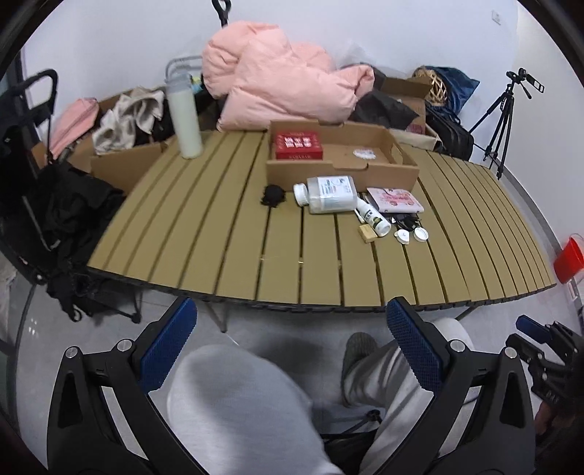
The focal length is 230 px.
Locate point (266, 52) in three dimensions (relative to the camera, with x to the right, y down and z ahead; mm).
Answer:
(-67, -515, 481)

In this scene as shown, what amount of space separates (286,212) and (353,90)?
0.488 m

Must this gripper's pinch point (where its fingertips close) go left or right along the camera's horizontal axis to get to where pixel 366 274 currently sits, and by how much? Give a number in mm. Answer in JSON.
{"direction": "right", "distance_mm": 114}

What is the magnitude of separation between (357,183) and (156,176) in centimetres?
47.1

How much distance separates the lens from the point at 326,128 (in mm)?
536

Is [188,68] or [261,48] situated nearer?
[261,48]

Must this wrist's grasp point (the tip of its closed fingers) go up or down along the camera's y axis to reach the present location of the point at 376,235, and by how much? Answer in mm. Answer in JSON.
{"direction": "up", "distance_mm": 33}

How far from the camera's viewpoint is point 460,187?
1.600ft

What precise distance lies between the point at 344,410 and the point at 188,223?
699 millimetres

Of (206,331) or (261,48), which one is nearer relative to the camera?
(261,48)

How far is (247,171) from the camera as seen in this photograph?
0.479 meters

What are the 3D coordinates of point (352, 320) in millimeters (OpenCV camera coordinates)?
(225, 311, 754)

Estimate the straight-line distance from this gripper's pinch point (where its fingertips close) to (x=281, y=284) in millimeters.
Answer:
182

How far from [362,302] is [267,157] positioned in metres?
0.391

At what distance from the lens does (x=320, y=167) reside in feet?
1.290

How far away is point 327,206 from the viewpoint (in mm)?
370

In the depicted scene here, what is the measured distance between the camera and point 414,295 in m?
0.295

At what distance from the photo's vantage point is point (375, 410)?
51.4cm

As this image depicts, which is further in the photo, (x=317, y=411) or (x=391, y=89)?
(x=391, y=89)

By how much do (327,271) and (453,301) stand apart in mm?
219

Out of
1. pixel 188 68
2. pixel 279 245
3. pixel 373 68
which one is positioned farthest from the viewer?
pixel 188 68

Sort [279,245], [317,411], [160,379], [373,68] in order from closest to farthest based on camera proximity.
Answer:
[160,379], [279,245], [317,411], [373,68]

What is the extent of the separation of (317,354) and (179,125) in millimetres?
784

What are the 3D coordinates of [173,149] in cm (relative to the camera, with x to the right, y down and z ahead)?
(-33.7, -24.5, 56.0)

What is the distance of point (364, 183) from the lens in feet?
1.393

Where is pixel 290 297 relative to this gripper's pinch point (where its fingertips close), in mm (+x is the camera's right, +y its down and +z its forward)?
(1, 50, 165)

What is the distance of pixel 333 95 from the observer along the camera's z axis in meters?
0.537
